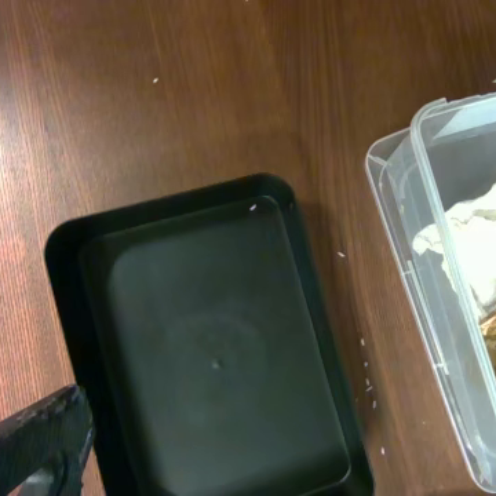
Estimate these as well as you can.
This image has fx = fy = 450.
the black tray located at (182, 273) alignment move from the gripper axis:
Left: 10.8 centimetres, down: 10.7 centimetres
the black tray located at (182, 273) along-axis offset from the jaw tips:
24.9 centimetres
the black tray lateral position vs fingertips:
Left: 10.8 centimetres
